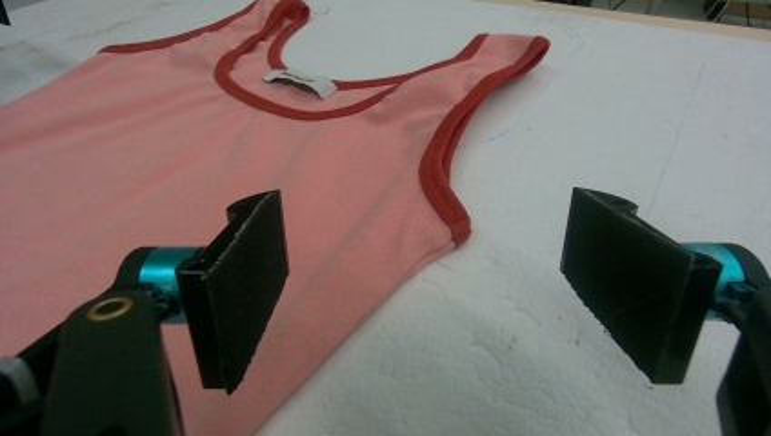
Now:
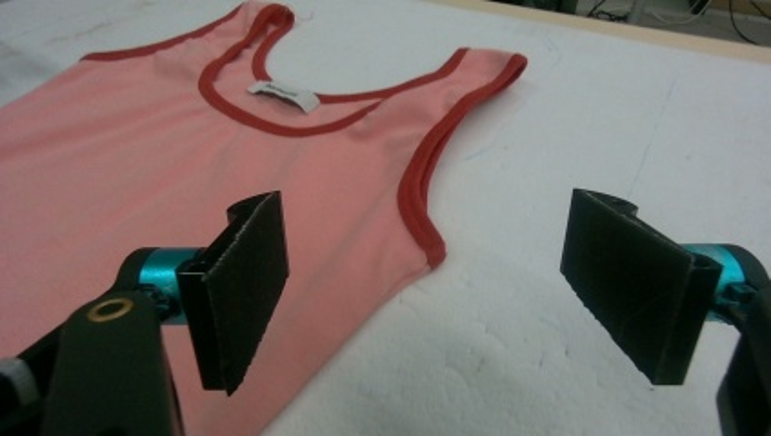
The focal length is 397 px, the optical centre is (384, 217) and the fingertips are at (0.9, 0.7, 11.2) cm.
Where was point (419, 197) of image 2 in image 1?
[441, 172]
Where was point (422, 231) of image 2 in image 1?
[446, 206]
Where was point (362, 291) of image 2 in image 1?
[384, 267]
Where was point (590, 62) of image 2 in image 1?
[613, 48]
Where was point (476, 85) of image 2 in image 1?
[497, 67]
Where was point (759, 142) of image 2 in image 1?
out of view
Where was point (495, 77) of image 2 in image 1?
[516, 59]
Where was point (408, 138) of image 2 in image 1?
[428, 119]
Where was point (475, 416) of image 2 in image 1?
[508, 396]
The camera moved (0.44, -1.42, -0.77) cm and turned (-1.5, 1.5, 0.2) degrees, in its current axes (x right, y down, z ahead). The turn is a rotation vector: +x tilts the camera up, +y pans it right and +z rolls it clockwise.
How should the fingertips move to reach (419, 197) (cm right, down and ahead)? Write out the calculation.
Same point in image 1: (441, 172)
Lens distortion: small
Corrected for the turn = (441, 172) rotated by (1.5, -1.5, -0.2) degrees = (430, 161)
Shift in y = 161 - 197 = -36 px
Pixels from centre = 161 - 217 = -56 px
Depth = (focal length * move down - pixels from centre * move ahead) / shift = (397 * (-1.42) - (-56) * (-0.77)) / (-36) = (-563.74 - 43.12) / (-36) = -606.86 / (-36) = 16.9 cm
Right of the camera = (x - centre x) * depth / focal length = (419 - 384) * 16.9 / 397 = 1.5 cm
Down from the camera = (y - centre y) * depth / focal length = (197 - 217) * 16.9 / 397 = -0.9 cm
From the fingertips = (right, down, depth) - fingertips = (1.5, -0.9, 16.9) - (0.9, 0.7, 11.2) = (0.6, -1.6, 5.7) cm
Between the fingers? no
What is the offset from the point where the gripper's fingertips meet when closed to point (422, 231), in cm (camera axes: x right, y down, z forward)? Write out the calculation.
Same point in image 1: (446, 206)
Lens distortion: small
Corrected for the turn = (446, 206) rotated by (1.5, -1.5, -0.2) degrees = (435, 195)
Shift in y = 195 - 231 = -36 px
Pixels from centre = 195 - 217 = -22 px
Depth = (focal length * move down - pixels from centre * move ahead) / shift = (397 * (-1.42) - (-22) * (-0.77)) / (-36) = (-563.74 - 16.94) / (-36) = -580.68 / (-36) = 16.1 cm
Right of the camera = (x - centre x) * depth / focal length = (422 - 384) * 16.1 / 397 = 1.5 cm
Down from the camera = (y - centre y) * depth / focal length = (231 - 217) * 16.1 / 397 = 0.6 cm
From the fingertips = (right, down, depth) - fingertips = (1.5, 0.6, 16.1) - (0.9, 0.7, 11.2) = (0.6, -0.1, 4.9) cm
Between the fingers? no
